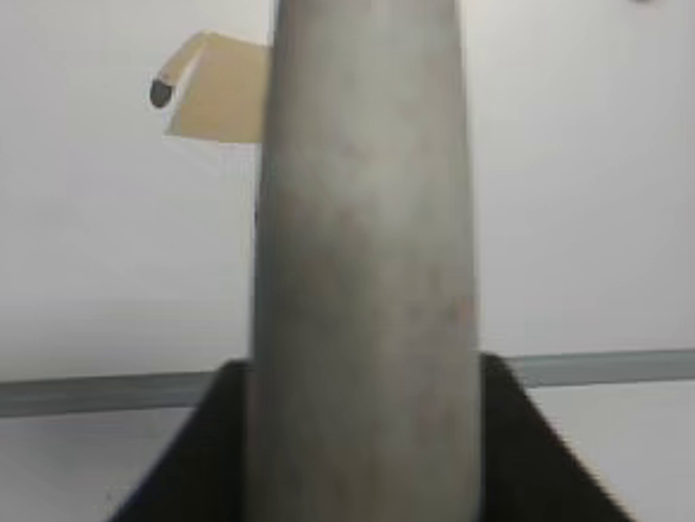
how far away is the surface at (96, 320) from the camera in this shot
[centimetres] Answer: 27.9
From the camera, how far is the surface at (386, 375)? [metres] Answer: 0.082
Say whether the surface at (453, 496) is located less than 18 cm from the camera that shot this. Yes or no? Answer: Yes.
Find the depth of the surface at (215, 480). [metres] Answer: 0.094
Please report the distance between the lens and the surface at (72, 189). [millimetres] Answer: 275
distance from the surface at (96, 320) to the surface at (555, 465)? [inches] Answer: 7.8
